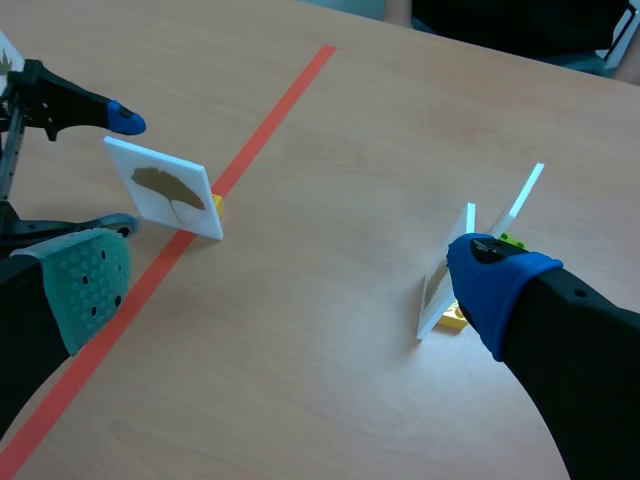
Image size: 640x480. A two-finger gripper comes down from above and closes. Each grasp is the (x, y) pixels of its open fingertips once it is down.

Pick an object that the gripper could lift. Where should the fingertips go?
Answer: [[119, 193], [176, 153]]

